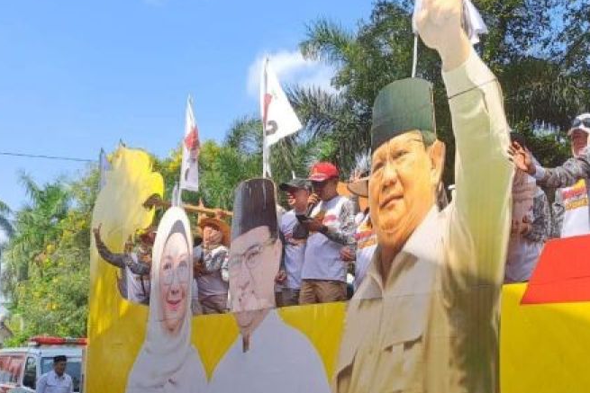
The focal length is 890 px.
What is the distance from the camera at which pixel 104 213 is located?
10235 mm

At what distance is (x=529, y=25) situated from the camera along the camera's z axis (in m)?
12.0

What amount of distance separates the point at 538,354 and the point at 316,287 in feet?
8.70

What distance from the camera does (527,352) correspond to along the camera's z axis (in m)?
4.21

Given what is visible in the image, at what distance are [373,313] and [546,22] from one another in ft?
25.6

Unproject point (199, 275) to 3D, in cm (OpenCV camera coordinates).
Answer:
(-86, 72, 811)

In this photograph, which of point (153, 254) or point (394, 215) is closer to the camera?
point (394, 215)

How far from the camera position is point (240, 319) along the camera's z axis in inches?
280

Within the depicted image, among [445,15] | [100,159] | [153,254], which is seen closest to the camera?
[445,15]

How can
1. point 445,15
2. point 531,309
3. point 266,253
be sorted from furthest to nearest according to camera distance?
1. point 266,253
2. point 445,15
3. point 531,309

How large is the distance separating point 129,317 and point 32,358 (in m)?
6.48

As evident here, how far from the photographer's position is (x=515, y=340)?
430cm

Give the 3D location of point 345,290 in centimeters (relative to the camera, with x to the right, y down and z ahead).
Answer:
(37, 70, 650)

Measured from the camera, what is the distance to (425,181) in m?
5.23

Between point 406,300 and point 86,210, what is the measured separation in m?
29.8

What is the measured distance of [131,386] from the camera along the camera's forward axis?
903cm

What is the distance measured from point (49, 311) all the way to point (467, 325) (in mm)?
28079

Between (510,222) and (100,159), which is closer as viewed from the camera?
(510,222)

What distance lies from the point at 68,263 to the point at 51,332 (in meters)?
2.43

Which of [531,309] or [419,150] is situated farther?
[419,150]

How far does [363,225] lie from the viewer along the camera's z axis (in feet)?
20.0

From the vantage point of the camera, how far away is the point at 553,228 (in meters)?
5.11

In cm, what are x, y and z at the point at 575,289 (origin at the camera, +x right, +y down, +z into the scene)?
(128, 42, 393)
